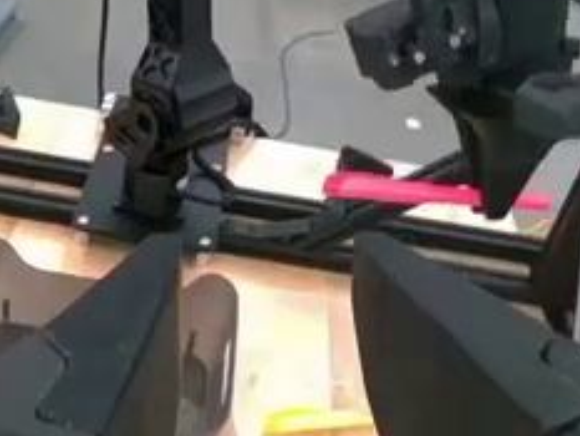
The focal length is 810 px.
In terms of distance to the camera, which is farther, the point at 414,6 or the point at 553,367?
the point at 414,6

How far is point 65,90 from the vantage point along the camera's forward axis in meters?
2.35

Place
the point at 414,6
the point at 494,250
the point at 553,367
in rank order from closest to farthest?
the point at 553,367 < the point at 414,6 < the point at 494,250

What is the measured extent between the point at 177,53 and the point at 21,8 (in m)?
2.30

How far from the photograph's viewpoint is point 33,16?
2.65m

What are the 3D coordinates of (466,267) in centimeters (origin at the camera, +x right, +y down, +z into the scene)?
(15.7, 4.3, 76.2)

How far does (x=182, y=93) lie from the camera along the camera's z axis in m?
0.63

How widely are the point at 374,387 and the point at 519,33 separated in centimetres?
34.3

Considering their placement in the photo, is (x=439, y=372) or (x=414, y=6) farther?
(x=414, y=6)

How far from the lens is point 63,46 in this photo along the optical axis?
254.5 centimetres

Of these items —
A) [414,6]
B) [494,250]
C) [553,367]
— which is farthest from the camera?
[494,250]

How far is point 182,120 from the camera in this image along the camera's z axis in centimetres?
64.4

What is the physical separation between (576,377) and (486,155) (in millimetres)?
386

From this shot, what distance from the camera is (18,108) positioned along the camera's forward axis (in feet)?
2.67

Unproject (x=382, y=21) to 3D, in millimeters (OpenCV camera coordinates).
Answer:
(46, -100, 407)

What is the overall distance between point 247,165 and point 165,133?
18.3cm

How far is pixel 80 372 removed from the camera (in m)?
0.07

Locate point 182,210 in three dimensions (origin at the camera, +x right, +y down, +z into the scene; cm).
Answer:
(-9.6, -0.8, 70.6)

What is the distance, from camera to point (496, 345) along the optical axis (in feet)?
0.25

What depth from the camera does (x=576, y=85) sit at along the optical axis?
0.37 metres

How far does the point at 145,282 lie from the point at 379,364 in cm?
3.0

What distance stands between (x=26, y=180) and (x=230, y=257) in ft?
0.66

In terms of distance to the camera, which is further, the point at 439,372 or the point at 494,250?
the point at 494,250
